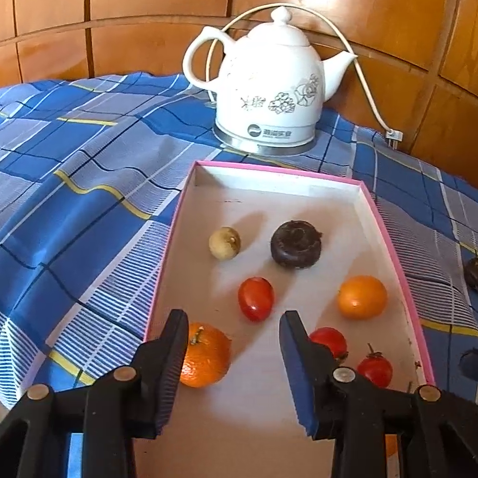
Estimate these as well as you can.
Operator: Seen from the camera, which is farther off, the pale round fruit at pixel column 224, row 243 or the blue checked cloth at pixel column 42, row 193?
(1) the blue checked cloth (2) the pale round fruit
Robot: (1)
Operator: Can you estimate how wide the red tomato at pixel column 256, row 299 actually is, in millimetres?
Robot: 26 millimetres.
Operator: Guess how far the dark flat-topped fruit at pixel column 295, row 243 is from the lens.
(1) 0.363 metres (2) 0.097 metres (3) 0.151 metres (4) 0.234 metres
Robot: (4)
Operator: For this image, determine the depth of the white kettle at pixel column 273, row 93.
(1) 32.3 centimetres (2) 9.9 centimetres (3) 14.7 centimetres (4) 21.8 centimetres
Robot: (1)
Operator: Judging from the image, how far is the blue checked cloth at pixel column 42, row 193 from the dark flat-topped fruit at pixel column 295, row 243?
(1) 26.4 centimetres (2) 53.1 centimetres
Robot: (1)
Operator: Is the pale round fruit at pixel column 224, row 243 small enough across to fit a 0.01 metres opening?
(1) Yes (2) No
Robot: (2)
